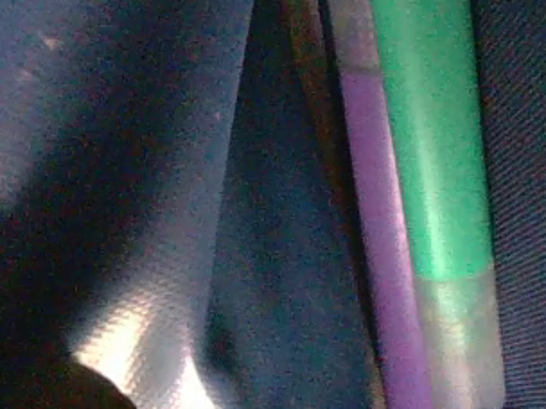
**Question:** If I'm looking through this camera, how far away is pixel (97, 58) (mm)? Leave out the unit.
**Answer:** 96

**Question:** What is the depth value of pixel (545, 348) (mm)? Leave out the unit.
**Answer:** 116

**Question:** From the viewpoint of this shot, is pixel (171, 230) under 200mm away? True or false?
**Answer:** true

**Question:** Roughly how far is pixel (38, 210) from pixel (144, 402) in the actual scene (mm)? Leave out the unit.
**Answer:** 29

